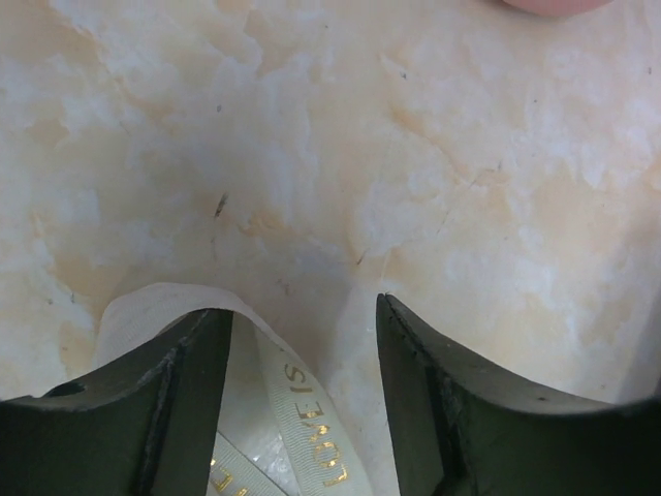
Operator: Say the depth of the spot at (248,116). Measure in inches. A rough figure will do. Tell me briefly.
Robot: It's roughly 6 inches from the lens.
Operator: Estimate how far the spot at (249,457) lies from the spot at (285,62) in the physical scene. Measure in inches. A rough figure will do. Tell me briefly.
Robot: About 6 inches.
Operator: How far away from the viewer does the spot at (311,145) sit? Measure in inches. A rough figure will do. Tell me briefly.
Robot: About 7 inches from the camera.
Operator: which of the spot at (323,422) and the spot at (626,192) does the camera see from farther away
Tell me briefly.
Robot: The spot at (626,192) is the farther one.
